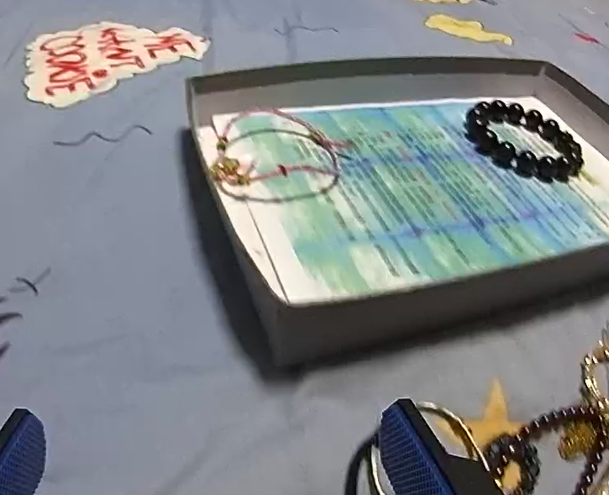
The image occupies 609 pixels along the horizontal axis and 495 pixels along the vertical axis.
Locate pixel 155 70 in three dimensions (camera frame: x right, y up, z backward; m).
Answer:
(-0.106, 0.134, -0.359)

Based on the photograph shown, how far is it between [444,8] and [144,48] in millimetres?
359

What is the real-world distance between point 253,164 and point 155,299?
4.18 inches

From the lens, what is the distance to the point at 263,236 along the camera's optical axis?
242mm

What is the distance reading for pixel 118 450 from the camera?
0.15 meters

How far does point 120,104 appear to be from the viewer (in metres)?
0.32

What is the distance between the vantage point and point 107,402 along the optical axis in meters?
0.17

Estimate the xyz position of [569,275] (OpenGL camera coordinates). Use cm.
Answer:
(12.4, -1.1, -21.8)

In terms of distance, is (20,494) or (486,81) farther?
(486,81)

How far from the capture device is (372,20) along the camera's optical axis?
48.2 cm

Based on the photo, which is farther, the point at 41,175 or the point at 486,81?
the point at 486,81

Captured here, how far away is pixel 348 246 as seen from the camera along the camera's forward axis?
0.800 ft

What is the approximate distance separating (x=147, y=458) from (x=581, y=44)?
653mm

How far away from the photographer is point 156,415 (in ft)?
0.55

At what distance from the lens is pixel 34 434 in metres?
0.10

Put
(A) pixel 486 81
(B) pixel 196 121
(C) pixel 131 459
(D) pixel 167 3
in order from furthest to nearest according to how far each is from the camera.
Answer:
(D) pixel 167 3, (A) pixel 486 81, (B) pixel 196 121, (C) pixel 131 459

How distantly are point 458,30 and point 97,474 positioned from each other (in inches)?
20.20

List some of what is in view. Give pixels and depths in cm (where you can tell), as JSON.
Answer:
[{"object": "shallow grey tray", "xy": [459, 313], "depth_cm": 20.4}, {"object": "thin red cord bracelet", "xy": [275, 155]}, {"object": "black bead bracelet", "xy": [523, 140]}]
